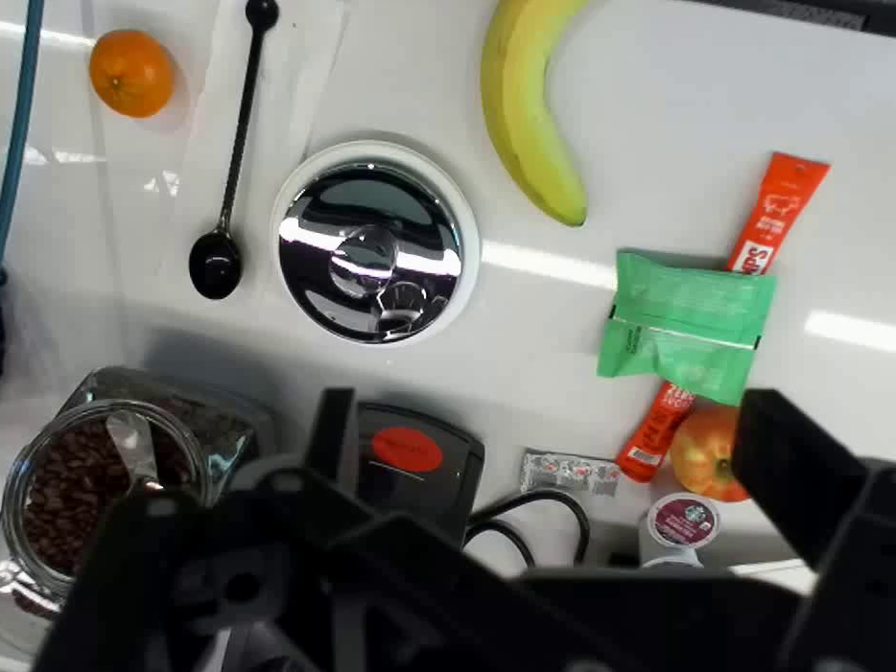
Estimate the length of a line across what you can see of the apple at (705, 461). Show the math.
Real size ≈ 6.1 cm
Edges: (700, 407), (709, 496)
Size in the image = √((709 − 700)² + (496 − 407)²) = 89 px
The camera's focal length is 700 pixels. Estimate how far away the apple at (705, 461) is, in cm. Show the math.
Depth = focal length × real size ÷ size in the image = 700 × 6.1 ÷ 89 = 48.0 cm
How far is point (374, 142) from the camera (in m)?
0.47
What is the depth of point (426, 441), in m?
0.50
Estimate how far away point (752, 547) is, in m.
0.55
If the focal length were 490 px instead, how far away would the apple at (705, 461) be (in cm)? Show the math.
Depth = focal length × real size ÷ size in the image = 490 × 6.1 ÷ 89 = 33.6 cm
